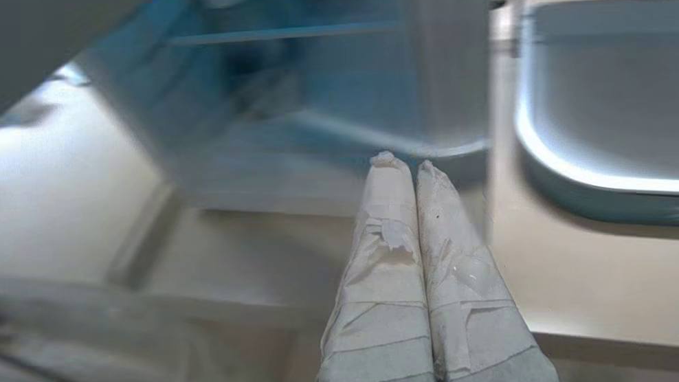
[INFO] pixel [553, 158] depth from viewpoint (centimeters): 48.2
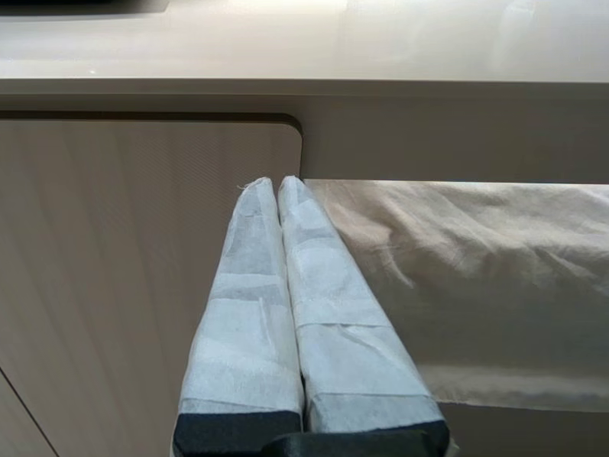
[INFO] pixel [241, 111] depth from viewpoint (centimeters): 41.0
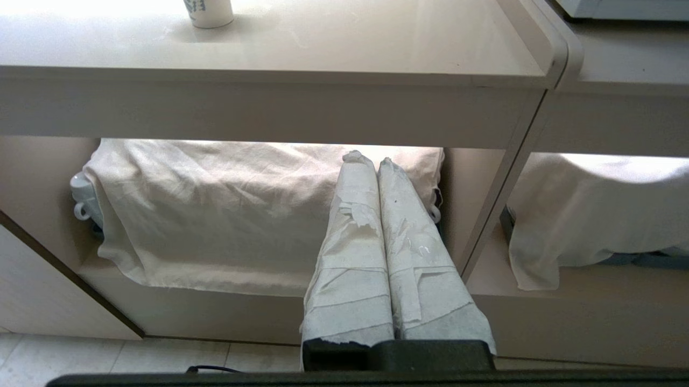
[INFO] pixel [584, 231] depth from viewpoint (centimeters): 67.5
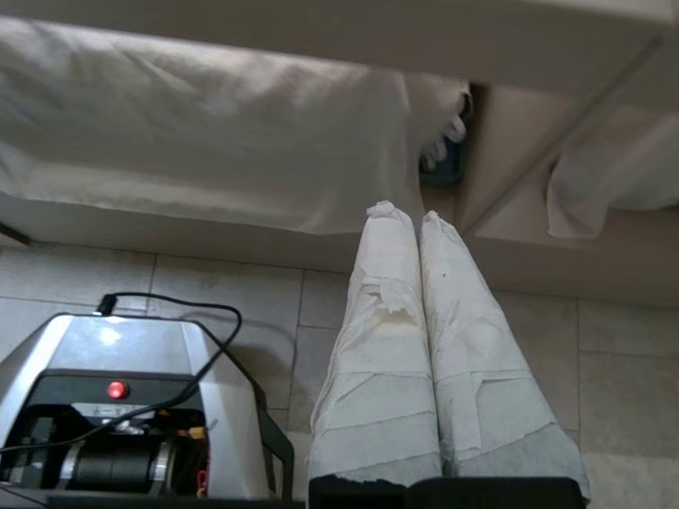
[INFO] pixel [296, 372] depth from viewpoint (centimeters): 112.5
